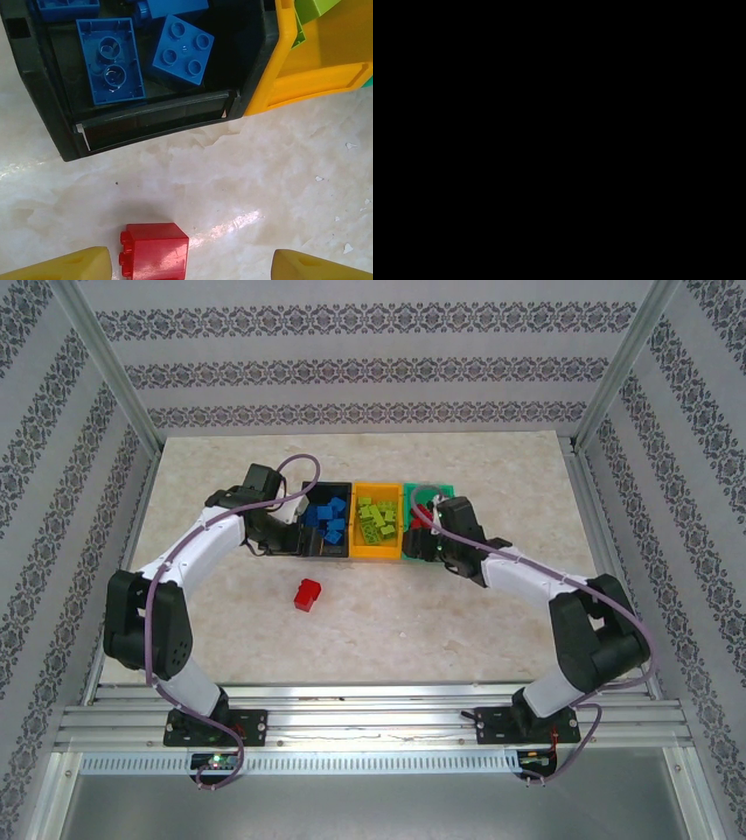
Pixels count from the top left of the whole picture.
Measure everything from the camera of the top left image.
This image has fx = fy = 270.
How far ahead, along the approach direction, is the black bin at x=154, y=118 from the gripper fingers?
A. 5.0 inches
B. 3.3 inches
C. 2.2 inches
B. 3.3 inches
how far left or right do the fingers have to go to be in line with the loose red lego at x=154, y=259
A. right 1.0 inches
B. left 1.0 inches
B. left 1.0 inches
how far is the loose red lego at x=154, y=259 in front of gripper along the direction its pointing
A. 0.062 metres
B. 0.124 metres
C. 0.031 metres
A. 0.062 metres
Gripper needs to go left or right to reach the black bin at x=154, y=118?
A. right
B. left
B. left
